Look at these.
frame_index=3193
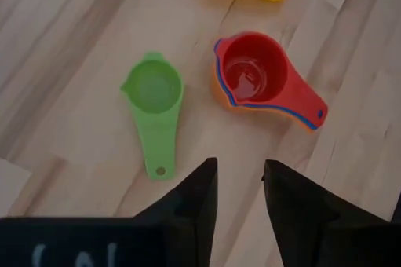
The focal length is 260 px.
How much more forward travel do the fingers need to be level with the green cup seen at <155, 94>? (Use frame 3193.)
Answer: Approximately 17.8cm.
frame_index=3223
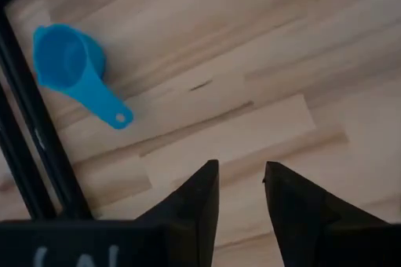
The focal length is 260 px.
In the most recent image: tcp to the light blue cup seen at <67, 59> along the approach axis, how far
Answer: Approximately 22.1cm.
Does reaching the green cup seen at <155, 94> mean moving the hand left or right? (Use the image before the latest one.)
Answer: Left.
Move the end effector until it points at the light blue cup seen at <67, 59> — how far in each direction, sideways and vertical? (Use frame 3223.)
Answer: Left 19.8cm, then up 2.9cm.
